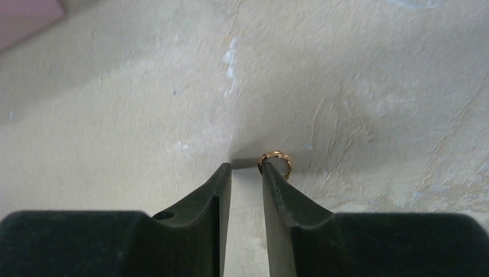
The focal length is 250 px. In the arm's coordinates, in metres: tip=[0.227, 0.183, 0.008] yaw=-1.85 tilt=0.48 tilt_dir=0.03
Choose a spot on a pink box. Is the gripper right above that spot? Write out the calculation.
Pink box: at (26, 14)
Going straight down, the gripper lands at: (247, 165)
Offset right in the picture ≈ -0.111 m
Offset up in the picture ≈ 0.083 m
Picture right, in the arm's axes = (cos(yaw), sin(yaw)) = (cos(-1.85), sin(-1.85)) = (-0.276, -0.961)
Picture up, in the arm's axes = (-sin(yaw), cos(yaw)) = (0.961, -0.276)
Move = offset right · picture right + offset up · picture up = -0.111 · (-0.276, -0.961) + 0.083 · (0.961, -0.276) = (0.110, 0.084) m
Target = tip + move = (0.227, 0.183) + (0.110, 0.084) = (0.337, 0.267) m
Distance to move = √(0.110² + 0.084²) = 0.138 m
Lined up (within 0.02 m)? 0.138 ≥ 0.02, so no
